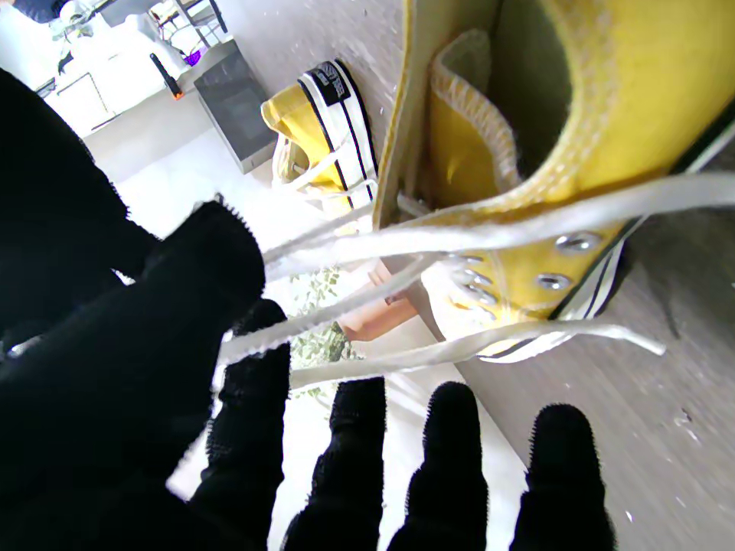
Input: the depth at the surface at (619, 441) in metres? Roughly is fine. Tell me briefly.
Output: Roughly 0.22m from the viewpoint.
Input: the depth at the surface at (168, 131) in metres? Roughly is fine. Tell me briefly.
Output: Roughly 0.81m from the viewpoint.
Input: the depth at the surface at (325, 161) in metres? Roughly is fine. Tell me briefly.
Output: Roughly 0.32m from the viewpoint.
Input: the depth at the surface at (712, 373) in metres? Roughly is fine. Tell me briefly.
Output: Roughly 0.14m from the viewpoint.
Input: the depth at the surface at (709, 249) in metres? Roughly is fine. Tell me briefly.
Output: Roughly 0.12m from the viewpoint.
Input: the depth at the surface at (341, 140) in metres? Roughly is fine. Tell me briefly.
Output: Roughly 0.32m from the viewpoint.
